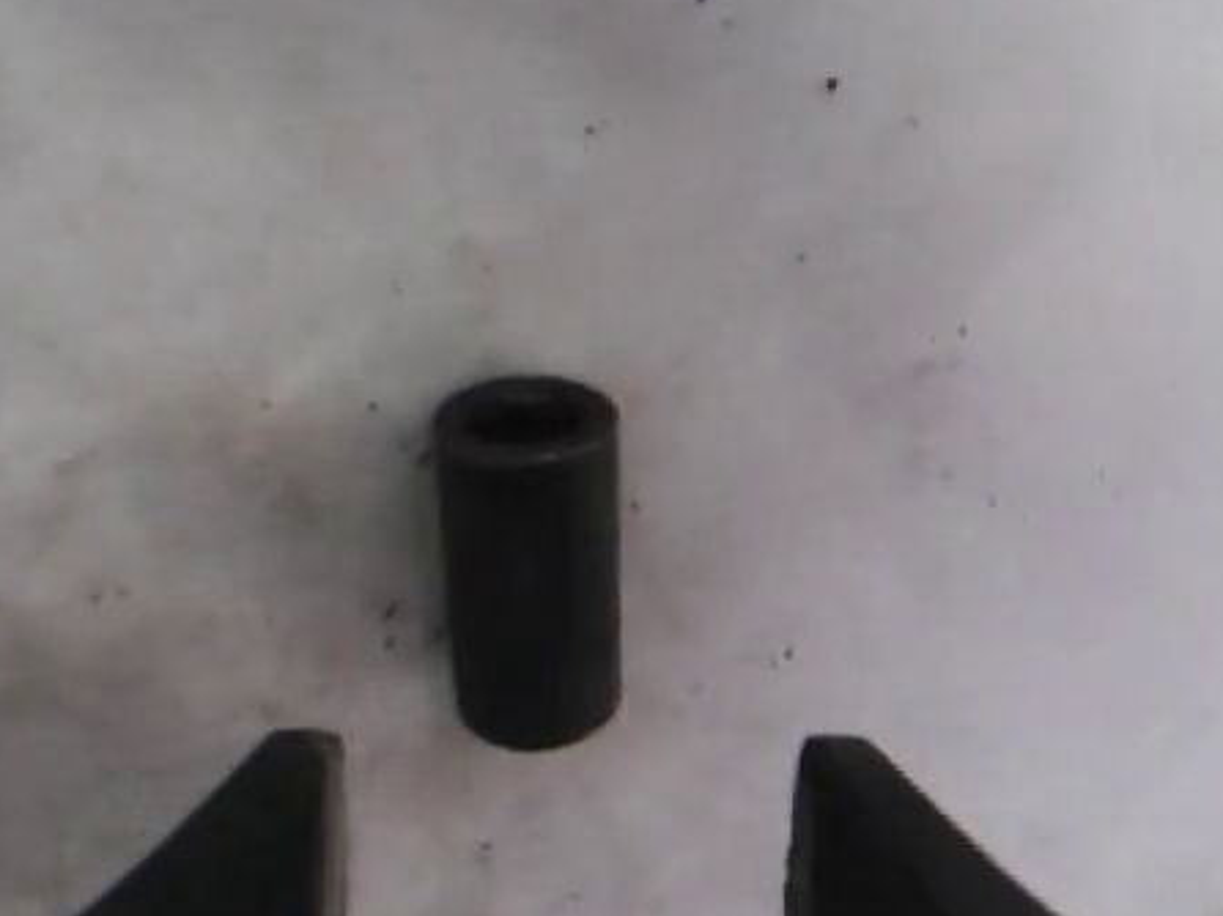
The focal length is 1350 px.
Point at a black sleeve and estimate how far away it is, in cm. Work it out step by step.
Position in the image: (527, 563)
Edge pixels: (523, 376), (527, 749)
Size in the image = √((527 − 523)² + (749 − 376)²) = 373 px
Actual size ≈ 4.0 cm
Depth = focal length × actual size / size in the image = 1350 × 4.0 / 373 = 14.5 cm
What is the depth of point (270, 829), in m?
0.10
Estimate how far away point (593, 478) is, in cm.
13.3
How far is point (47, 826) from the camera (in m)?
0.14
